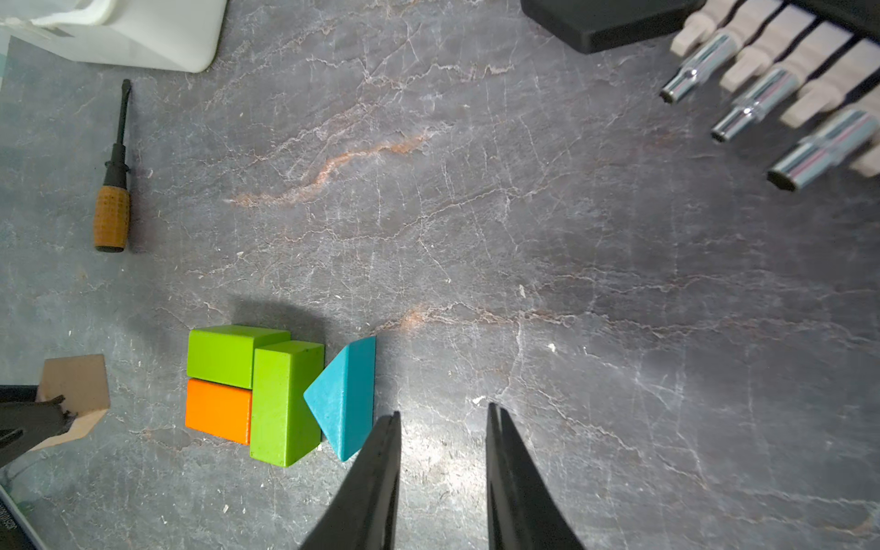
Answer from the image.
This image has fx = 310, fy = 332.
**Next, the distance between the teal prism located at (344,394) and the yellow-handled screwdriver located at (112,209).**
293mm

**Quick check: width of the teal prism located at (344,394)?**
40mm

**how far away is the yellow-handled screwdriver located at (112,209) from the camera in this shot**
281mm

